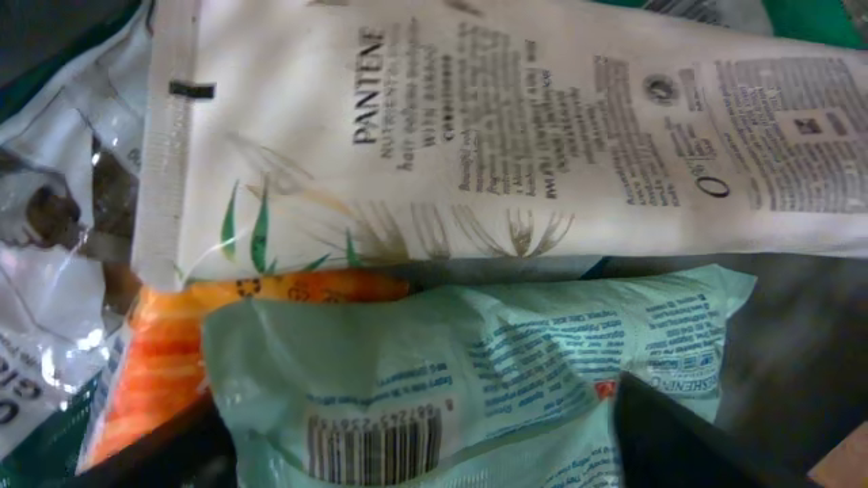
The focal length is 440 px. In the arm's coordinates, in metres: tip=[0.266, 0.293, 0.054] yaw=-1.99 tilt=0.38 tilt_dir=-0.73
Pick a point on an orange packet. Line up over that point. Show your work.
Orange packet: pixel (155, 381)
Where the gripper would land: (431, 401)
Gap right in the image ≈ -0.055 m
Gap up in the image ≈ 0.006 m
Image right, in the arm's axes = (cos(yaw), sin(yaw)) = (cos(-1.99), sin(-1.99)) = (-0.407, -0.913)
Image up, in the arm's axes = (-sin(yaw), cos(yaw)) = (0.913, -0.407)
Move = gap right · image right + gap up · image up = -0.055 · (-0.407, -0.913) + 0.006 · (0.913, -0.407) = (0.028, 0.048) m
Target = tip + move = (0.266, 0.293) + (0.028, 0.048) = (0.294, 0.341) m
Distance to move = √(0.028² + 0.048²) = 0.056 m
Lined up already (within 0.02 m)? 0.056 ≥ 0.02, so no
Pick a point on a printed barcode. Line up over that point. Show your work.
Printed barcode: pixel (377, 454)
Where the gripper would land: (431, 401)
Gap right in the image ≈ -0.011 m
Gap up in the image ≈ 0.000 m
Image right, in the arm's axes = (cos(yaw), sin(yaw)) = (cos(-1.99), sin(-1.99)) = (-0.407, -0.913)
Image up, in the arm's axes = (-sin(yaw), cos(yaw)) = (0.913, -0.407)
Move = gap right · image right + gap up · image up = -0.011 · (-0.407, -0.913) + 0.000 · (0.913, -0.407) = (0.004, 0.010) m
Target = tip + move = (0.266, 0.293) + (0.004, 0.010) = (0.270, 0.303) m
Distance to move = √(0.004² + 0.010²) = 0.011 m
Lined up already (within 0.02 m)? 0.011 < 0.02, so yes
